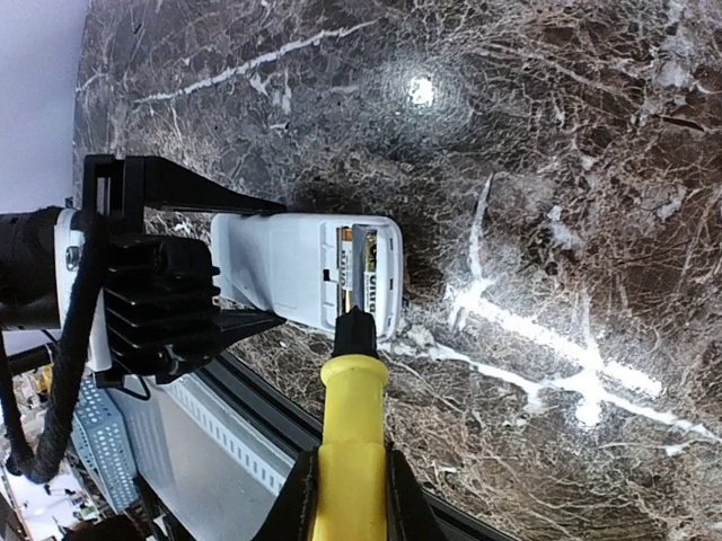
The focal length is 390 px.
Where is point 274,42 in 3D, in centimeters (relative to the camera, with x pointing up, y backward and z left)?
(13.8, -20.2, 4.6)

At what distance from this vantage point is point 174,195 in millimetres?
149

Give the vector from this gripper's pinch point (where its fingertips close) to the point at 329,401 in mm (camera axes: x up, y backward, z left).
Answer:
(18, -3, 6)

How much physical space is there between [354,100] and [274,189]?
75mm

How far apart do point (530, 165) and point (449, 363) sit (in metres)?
0.10

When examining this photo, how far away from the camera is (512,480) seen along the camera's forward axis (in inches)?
6.77

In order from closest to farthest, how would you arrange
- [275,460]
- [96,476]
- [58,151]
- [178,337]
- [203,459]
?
[178,337]
[275,460]
[203,459]
[58,151]
[96,476]

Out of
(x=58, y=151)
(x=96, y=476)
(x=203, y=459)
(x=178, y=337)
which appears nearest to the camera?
(x=178, y=337)

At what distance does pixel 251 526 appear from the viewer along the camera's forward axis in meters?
0.37

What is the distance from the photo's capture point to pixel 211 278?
0.301ft

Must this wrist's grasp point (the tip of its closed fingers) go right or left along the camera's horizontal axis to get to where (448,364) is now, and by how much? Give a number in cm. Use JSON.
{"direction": "right", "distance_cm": 4.8}

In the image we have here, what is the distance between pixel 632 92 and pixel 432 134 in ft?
0.29

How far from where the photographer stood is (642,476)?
12.9 cm

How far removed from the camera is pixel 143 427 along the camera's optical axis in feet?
1.66

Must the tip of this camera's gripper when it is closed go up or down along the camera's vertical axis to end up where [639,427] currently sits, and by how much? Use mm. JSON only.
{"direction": "down", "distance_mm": 18}

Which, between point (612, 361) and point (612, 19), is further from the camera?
point (612, 361)

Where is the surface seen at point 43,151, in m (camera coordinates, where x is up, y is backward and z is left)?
(0.194, -0.467, 0.496)

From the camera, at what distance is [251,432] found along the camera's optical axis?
29.9cm

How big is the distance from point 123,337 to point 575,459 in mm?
192

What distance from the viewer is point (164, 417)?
1.408 feet

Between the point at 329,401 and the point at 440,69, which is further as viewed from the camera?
the point at 440,69

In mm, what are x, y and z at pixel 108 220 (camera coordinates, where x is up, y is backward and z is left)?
(20, -133, 97)

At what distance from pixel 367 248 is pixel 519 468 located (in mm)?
137

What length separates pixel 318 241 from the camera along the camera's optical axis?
17.0cm

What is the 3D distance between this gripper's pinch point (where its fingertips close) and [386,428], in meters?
0.13

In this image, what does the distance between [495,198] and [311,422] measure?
19.1cm
